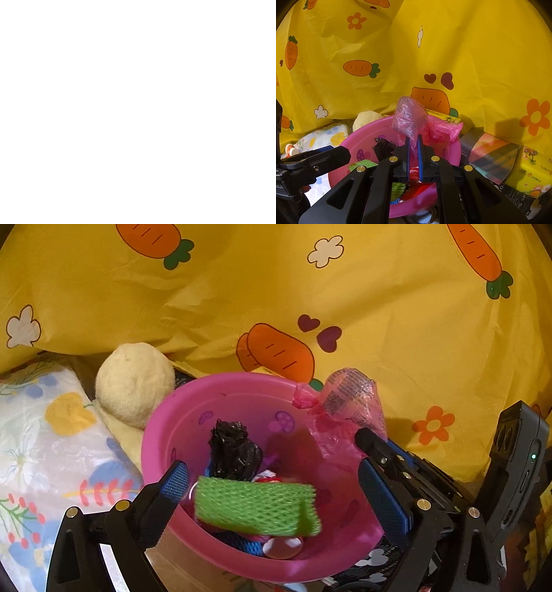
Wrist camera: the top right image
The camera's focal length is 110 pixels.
(1) With the gripper opened to 0.03 m, will the pink plastic bag at x=409, y=117 fit between the fingers?
Solution: No
(2) What depth would a depth sensor at the camera report for the pink plastic bag at x=409, y=117? Measure in meters. Roughly is fine. Digits only.
Solution: 0.12
